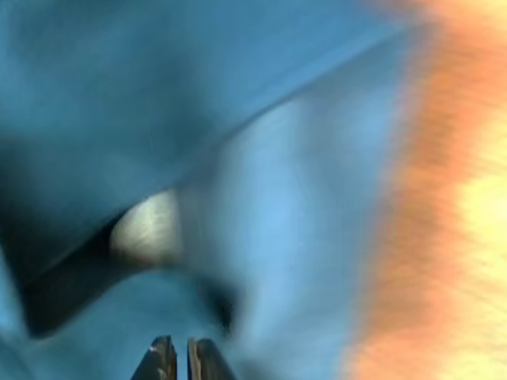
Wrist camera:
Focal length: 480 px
teleop check: sideways distance from claw to the blue cloth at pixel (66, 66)?
(A) 5.0 cm right
(B) 5.0 cm left
Answer:
(B) 5.0 cm left
From this vantage point, how far off is the blue cloth?
(A) 19.0 cm
(B) 41.2 cm
(C) 8.7 cm
(D) 4.0 cm
Answer:
(A) 19.0 cm
